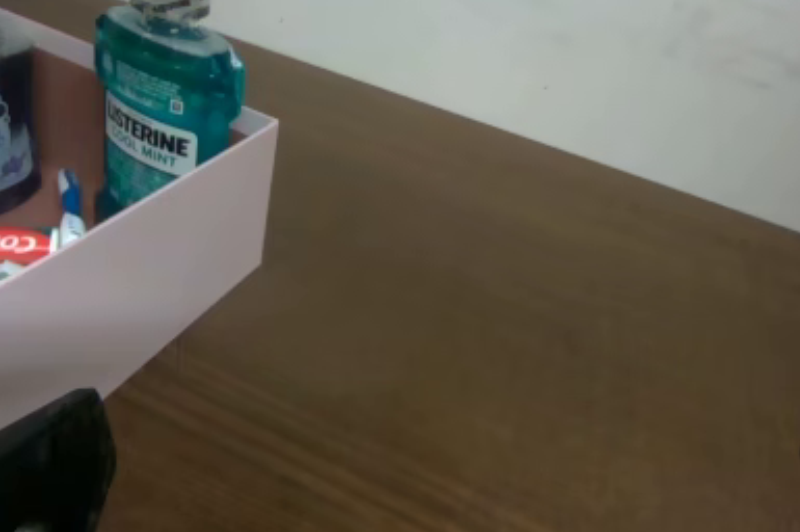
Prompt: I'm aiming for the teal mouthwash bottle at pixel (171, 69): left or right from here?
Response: left

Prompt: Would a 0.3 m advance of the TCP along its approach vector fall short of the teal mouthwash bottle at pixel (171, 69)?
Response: no

